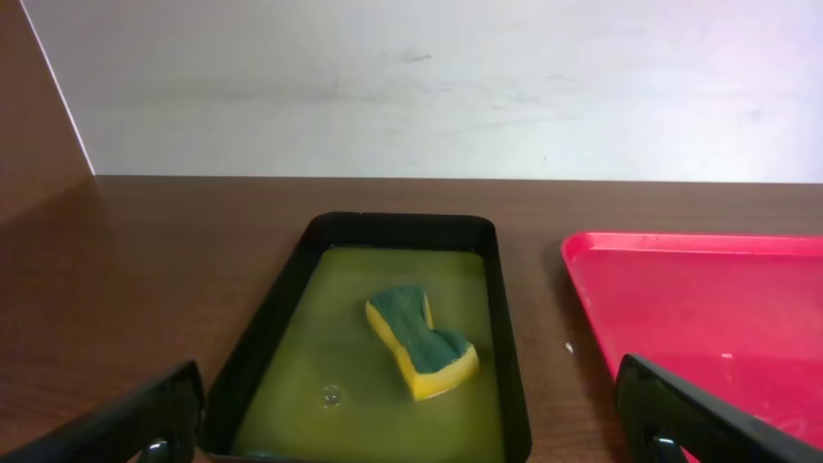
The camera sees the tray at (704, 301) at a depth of 37.3 centimeters.
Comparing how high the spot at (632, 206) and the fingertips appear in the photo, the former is higher.
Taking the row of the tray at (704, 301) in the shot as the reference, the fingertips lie below it.
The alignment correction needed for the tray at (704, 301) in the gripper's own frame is 26.3 centimeters right and 14.8 centimeters down.
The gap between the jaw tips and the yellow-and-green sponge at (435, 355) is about 19.8 centimeters.
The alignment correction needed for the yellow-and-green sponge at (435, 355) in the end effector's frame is 1.6 centimeters right and 13.0 centimeters down.
